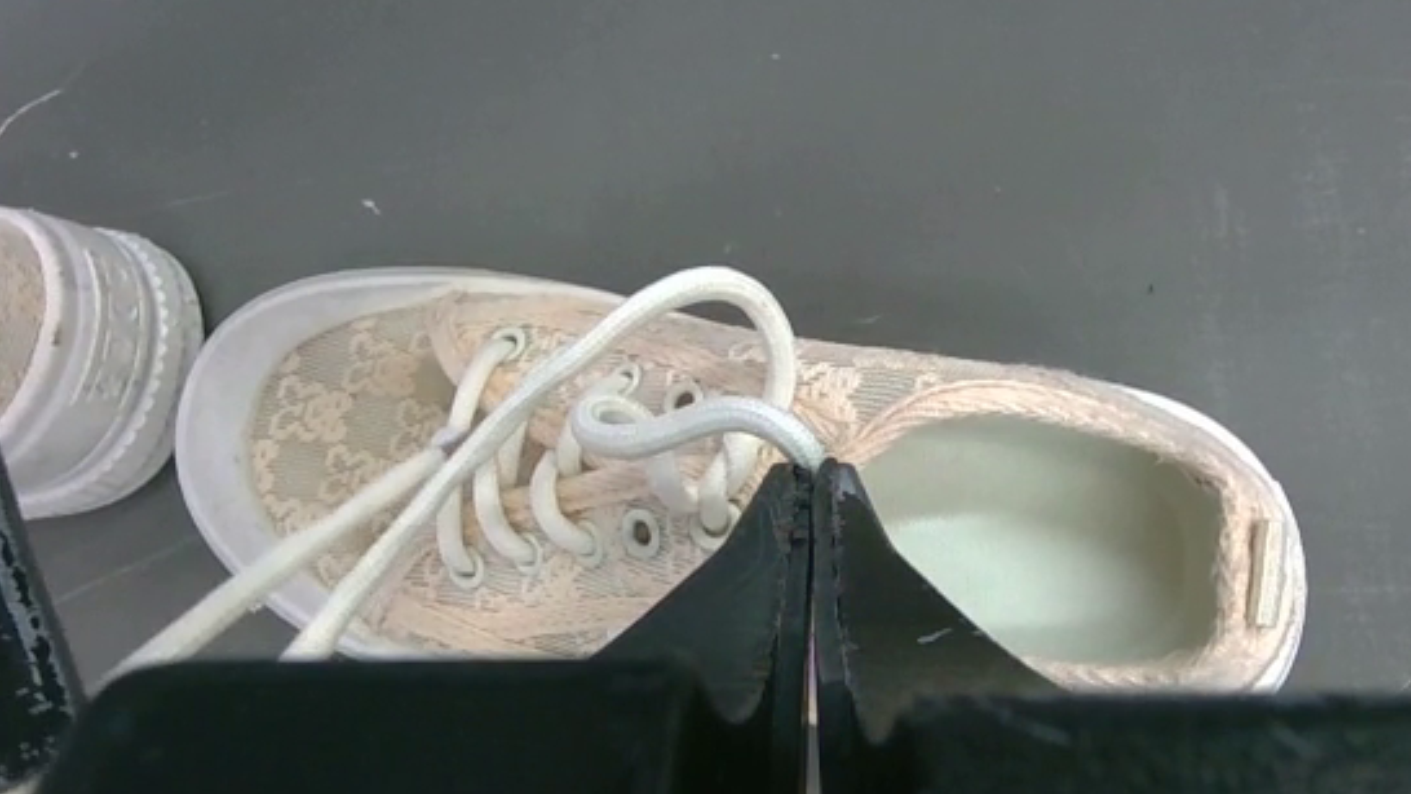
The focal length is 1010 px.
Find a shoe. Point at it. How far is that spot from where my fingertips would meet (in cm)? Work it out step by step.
Where the fingertips would meet: at (813, 491), depth ≈ 14.9 cm
Shoe: at (83, 319), depth ≈ 24.6 cm
Ahead = object depth − fingertip depth = 24.6 − 14.9 = 9.7 cm
Right of the fingertips ≈ -17.9 cm
Down from the fingertips ≈ -2.9 cm
Straight-line distance = √(ahead² + right² + down²) = √(9.7² + (-17.9)² + (-2.9)²) = 20.6 cm
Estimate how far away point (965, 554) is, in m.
0.20
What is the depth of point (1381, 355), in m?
0.23
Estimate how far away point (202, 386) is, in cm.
22.4
